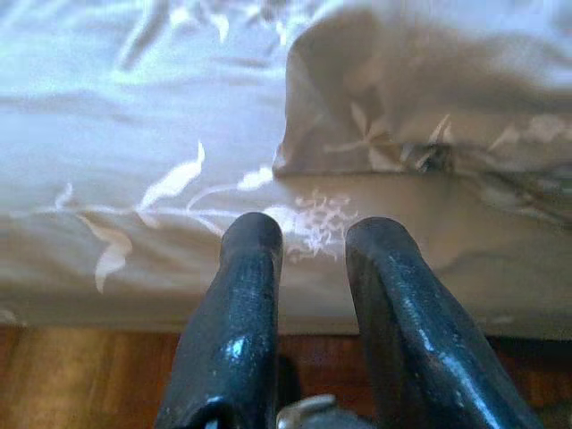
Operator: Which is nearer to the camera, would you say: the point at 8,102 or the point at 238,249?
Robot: the point at 238,249
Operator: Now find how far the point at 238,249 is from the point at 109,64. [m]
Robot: ~0.319 meters
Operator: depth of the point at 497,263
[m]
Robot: ~0.290 meters
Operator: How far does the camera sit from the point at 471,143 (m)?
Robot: ~0.229 meters
